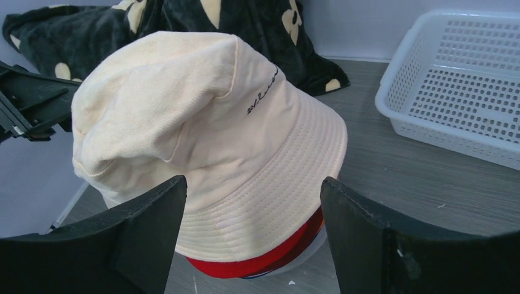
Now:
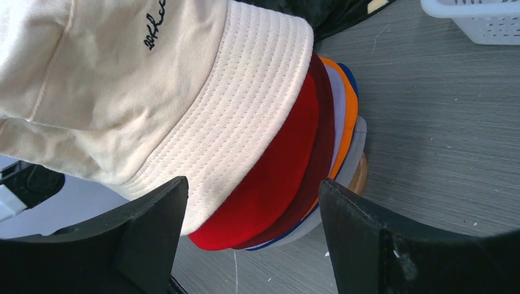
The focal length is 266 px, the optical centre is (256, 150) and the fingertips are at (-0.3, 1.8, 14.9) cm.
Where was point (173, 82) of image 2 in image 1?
[261, 141]
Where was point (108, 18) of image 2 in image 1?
[244, 94]
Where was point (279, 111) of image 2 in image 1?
[330, 174]
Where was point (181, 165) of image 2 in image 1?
[256, 205]
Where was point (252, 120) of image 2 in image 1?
[312, 178]
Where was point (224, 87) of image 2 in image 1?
[294, 151]
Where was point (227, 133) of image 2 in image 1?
[294, 185]
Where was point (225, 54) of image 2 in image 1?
[298, 128]
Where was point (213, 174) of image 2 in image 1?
[278, 216]
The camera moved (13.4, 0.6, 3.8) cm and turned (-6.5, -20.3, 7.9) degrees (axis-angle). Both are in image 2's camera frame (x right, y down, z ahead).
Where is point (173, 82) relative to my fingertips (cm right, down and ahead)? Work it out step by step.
Same point in image 1: (261, 141)
Lens distortion: small
Without the rotation = (261, 141) rotated by (6.5, 20.3, -7.9) degrees = (357, 101)
Parallax in x = 357 - 173 = 184 px
Pixels from centre = 357 - 256 = 101 px
Depth = (focal length × move right - pixels from centre × move ahead) / parallax = (266 × 13.4 - 101 × 3.8) / 184 = (3564.4 - 383.8) / 184 = 3180.6 / 184 = 17.3 cm
Right of the camera = (x - centre x) × depth / focal length = (173 - 256) × 17.3 / 266 = -5.4 cm
Down from the camera = (y - centre y) × depth / focal length = (82 - 150) × 17.3 / 266 = -4.4 cm
From the fingertips = (right, down, depth) - fingertips = (-5.4, -4.4, 17.3) - (-0.3, 1.8, 14.9) = (-5.1, -6.2, 2.4) cm
Between the fingers? no
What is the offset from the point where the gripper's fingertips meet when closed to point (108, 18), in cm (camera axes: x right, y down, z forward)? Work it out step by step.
Same point in image 1: (244, 94)
Lens distortion: small
Without the rotation = (244, 94) rotated by (6.5, 20.3, -7.9) degrees = (331, 54)
Parallax in x = 331 - 108 = 223 px
Pixels from centre = 331 - 256 = 75 px
Depth = (focal length × move right - pixels from centre × move ahead) / parallax = (266 × 13.4 - 75 × 3.8) / 223 = (3564.4 - 285) / 223 = 3279.4 / 223 = 14.7 cm
Right of the camera ≈ -8.3 cm
Down from the camera ≈ -7.4 cm
From the fingertips = (right, down, depth) - fingertips = (-8.3, -7.4, 14.7) - (-0.3, 1.8, 14.9) = (-8.0, -9.2, -0.2) cm
Between the fingers? no
